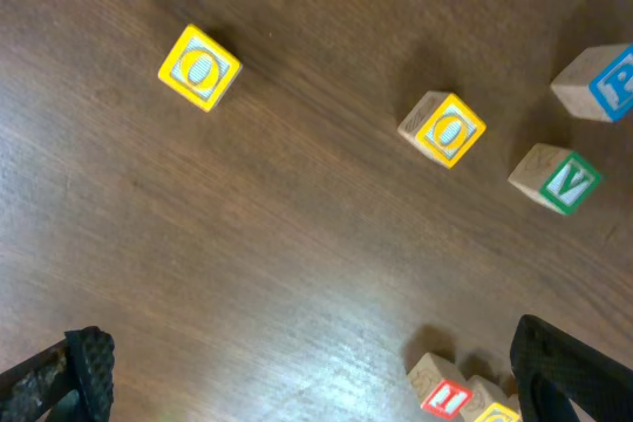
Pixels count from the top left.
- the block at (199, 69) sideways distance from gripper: 5.0 cm left.
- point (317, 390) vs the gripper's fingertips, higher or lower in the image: Lower.
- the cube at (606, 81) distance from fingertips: 23.3 cm.
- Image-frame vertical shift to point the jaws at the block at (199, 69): Up.
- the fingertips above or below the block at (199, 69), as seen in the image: Below.
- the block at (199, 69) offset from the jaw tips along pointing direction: 13.2 cm.
